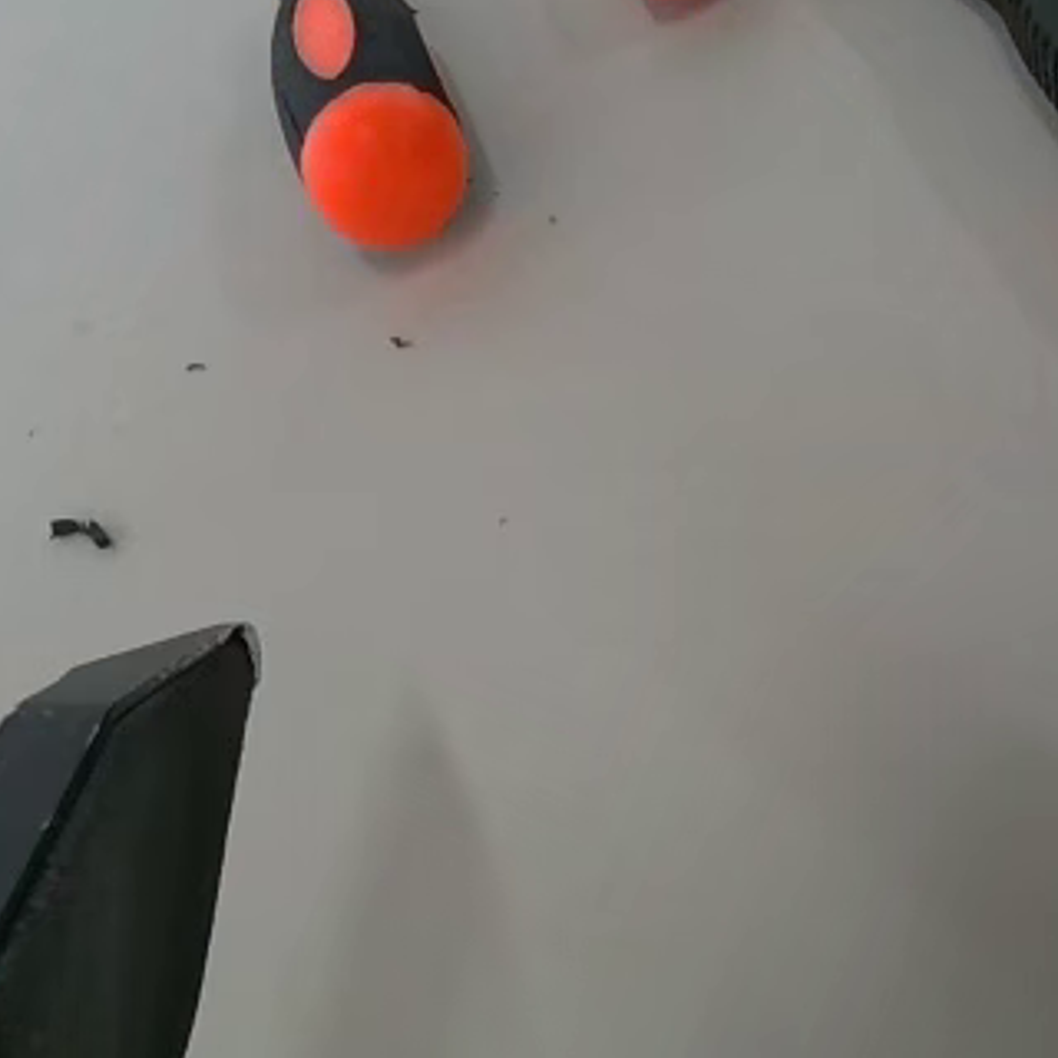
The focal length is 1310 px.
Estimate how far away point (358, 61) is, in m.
0.179
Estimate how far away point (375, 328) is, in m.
0.181
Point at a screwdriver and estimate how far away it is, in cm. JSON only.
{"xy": [371, 123], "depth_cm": 17.3}
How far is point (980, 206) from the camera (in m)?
0.151
